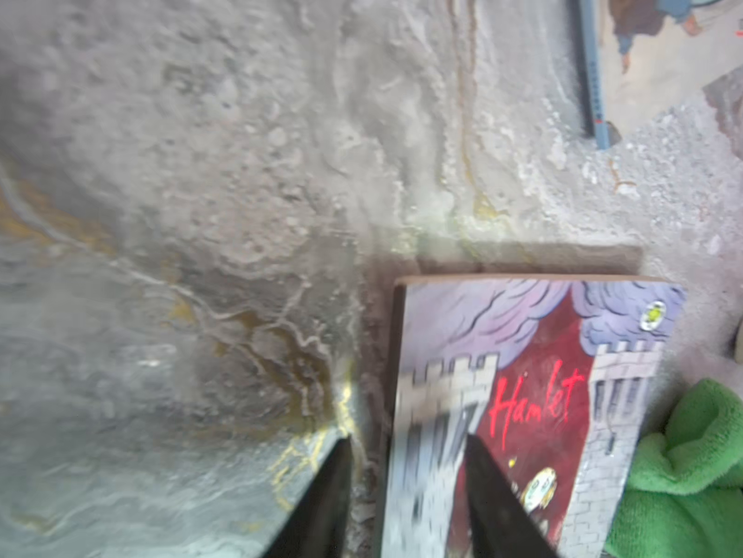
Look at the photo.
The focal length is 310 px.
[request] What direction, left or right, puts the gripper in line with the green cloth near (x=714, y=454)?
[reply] Right.
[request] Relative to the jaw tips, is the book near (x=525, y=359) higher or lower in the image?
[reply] Higher.
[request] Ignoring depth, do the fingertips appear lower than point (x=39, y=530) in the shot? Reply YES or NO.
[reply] NO.
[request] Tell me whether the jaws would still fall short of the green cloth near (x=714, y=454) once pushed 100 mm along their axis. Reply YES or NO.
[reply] NO.
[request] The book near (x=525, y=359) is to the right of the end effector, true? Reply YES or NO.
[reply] YES.
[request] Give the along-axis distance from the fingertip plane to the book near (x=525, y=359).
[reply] Approximately 2.6 cm.
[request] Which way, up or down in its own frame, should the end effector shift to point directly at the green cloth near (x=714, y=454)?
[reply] Down.
